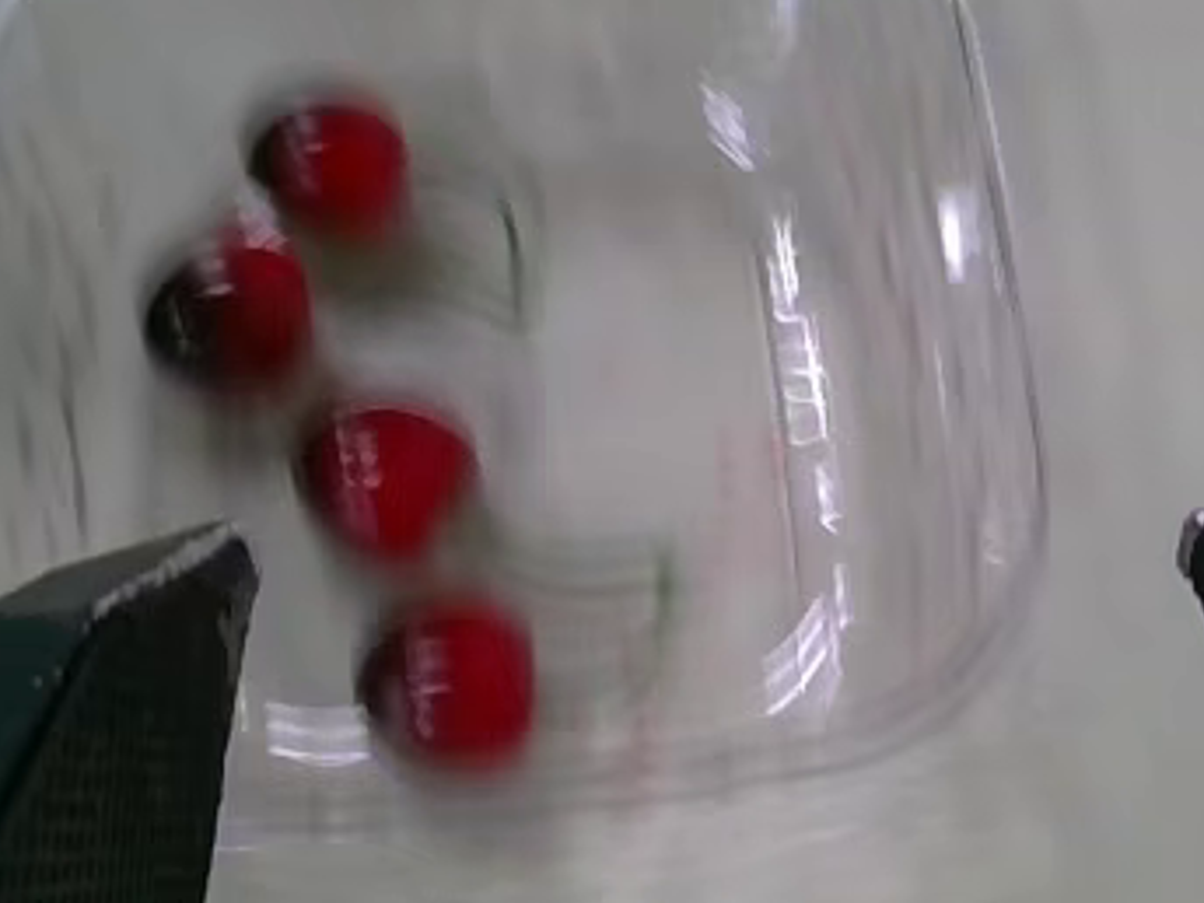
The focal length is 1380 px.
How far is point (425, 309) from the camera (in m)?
0.265
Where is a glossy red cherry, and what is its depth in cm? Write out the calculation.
Location: (449, 687)
Opposite edges: (358, 684), (533, 684)
Size in pixels = 533 - 358 = 175 px
Physical size: about 2.9 cm
Distance = focal length * physical size / size in pixels = 1380 * 2.9 / 175 = 22.9 cm
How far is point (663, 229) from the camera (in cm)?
27.4
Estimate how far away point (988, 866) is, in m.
0.230
